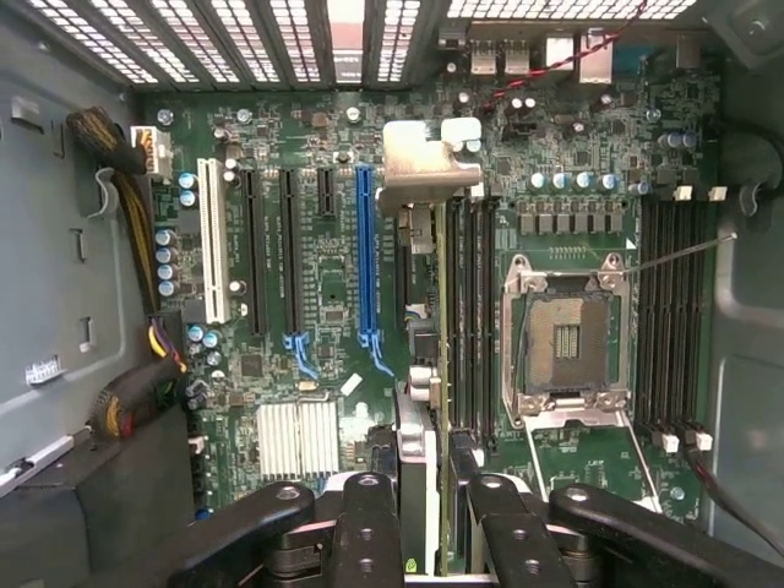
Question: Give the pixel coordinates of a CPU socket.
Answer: (x=562, y=337)

